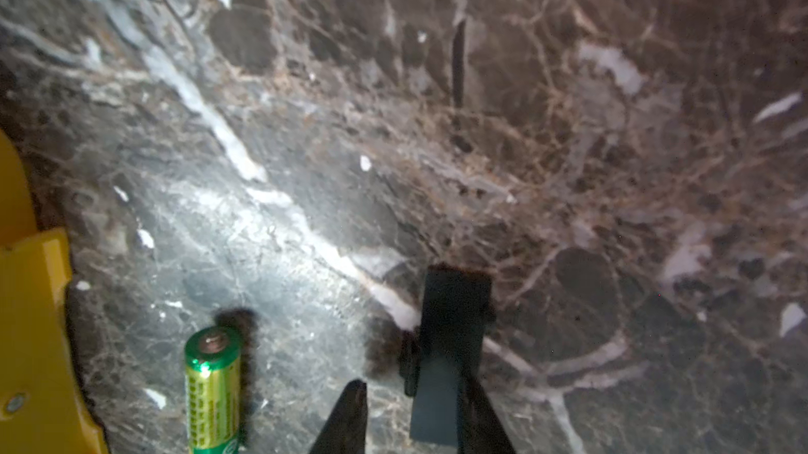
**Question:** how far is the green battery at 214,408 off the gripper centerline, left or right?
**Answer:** 5.5 centimeters left.

